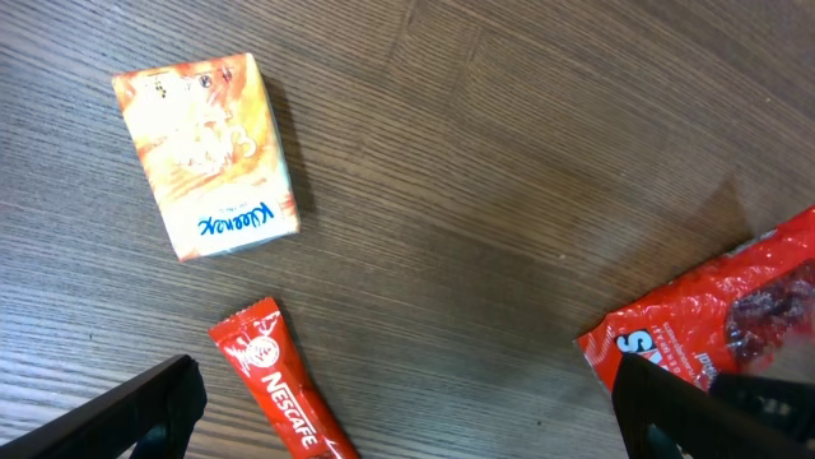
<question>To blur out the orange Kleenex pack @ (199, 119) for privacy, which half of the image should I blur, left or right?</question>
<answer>left</answer>
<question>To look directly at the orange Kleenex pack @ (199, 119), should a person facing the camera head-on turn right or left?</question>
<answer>right</answer>
